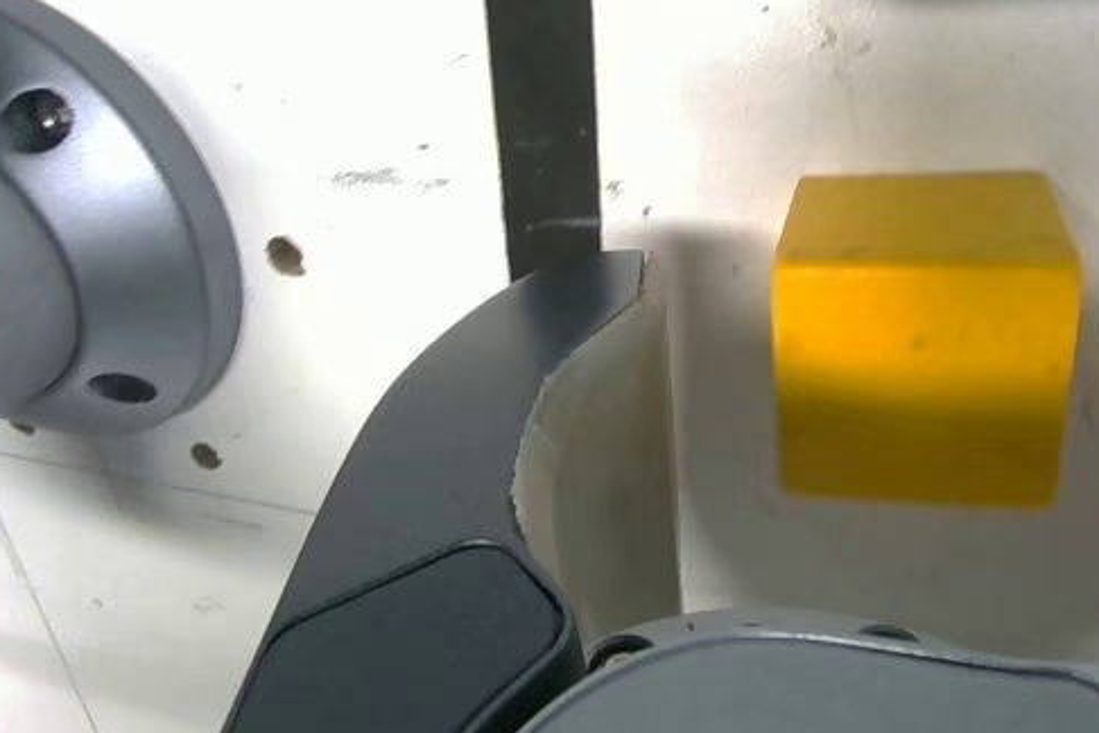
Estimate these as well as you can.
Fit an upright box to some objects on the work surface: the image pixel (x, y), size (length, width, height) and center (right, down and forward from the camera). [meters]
yellow block: [926, 329]; [0.040, 0.039, 0.040]; [0.058, -0.007, 0.135] m

